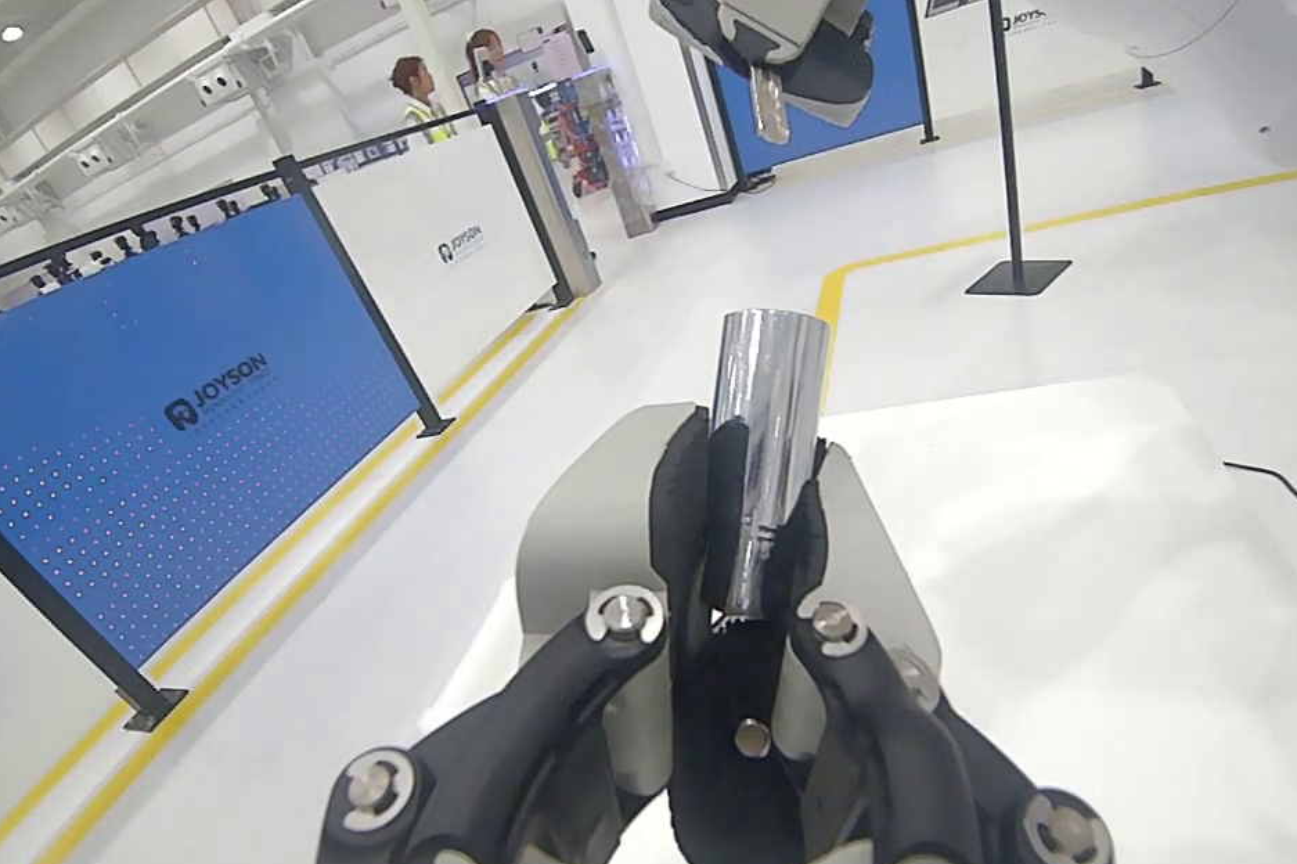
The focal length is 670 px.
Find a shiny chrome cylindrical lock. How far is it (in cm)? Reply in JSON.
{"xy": [773, 353], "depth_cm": 11.5}
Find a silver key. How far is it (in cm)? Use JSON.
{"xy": [766, 89], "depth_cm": 15.0}
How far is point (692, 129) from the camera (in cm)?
479.3
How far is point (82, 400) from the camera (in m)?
1.74
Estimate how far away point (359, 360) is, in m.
2.61
